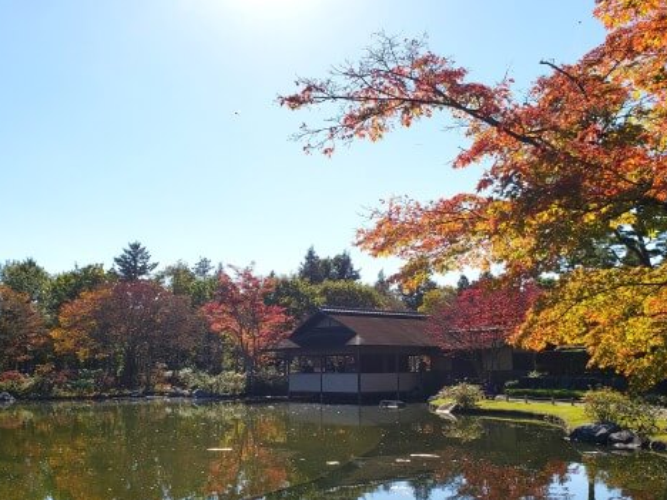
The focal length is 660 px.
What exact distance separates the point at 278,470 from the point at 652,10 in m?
9.39

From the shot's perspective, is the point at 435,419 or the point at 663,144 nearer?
the point at 663,144

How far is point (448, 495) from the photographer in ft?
33.4

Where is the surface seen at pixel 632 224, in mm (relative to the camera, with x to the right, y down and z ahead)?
(3709, -318, 8325)

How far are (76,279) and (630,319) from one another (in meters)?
40.3

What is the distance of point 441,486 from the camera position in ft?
35.4

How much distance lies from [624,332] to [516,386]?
1880 centimetres

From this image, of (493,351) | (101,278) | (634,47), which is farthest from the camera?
(101,278)

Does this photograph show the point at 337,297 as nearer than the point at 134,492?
No

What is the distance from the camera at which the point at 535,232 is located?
727 cm

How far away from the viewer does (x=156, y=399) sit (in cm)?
3175

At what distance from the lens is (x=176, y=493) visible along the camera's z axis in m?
10.0

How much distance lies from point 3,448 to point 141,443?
126 inches

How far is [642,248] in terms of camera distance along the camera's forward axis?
2612cm

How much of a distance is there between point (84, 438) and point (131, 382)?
19020 mm

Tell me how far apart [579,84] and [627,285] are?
2.80 meters

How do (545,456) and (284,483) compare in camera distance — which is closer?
(284,483)

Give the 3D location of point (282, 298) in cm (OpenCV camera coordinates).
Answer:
(-358, 342, 4626)

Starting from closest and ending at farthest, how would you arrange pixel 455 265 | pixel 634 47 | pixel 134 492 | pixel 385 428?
pixel 634 47, pixel 455 265, pixel 134 492, pixel 385 428

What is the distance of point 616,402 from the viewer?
16008 millimetres

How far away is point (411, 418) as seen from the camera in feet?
71.9

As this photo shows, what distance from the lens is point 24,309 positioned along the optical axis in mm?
35256

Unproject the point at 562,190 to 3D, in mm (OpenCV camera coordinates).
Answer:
(2360, -618, 6893)
